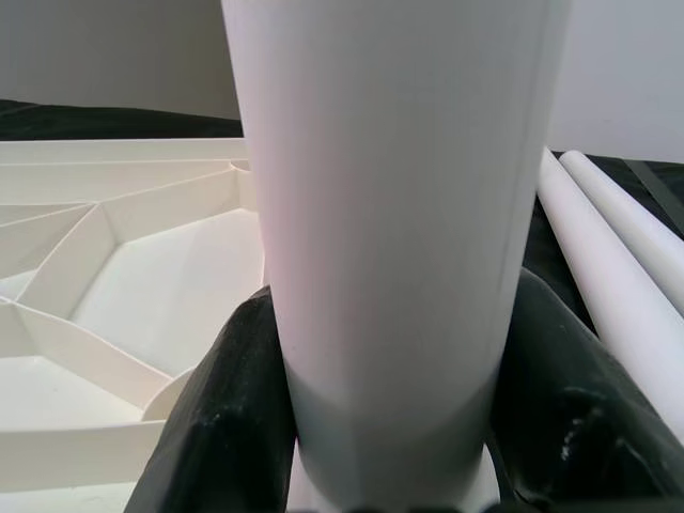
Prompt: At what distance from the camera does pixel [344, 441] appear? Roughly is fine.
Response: 0.06 meters

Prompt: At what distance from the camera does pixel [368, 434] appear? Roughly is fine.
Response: 0.06 meters

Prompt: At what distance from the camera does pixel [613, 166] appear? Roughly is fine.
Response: 0.49 meters

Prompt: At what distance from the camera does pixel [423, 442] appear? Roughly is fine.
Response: 0.06 meters

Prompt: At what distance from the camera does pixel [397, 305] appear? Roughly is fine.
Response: 0.05 meters

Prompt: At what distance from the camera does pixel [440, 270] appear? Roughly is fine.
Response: 0.05 meters

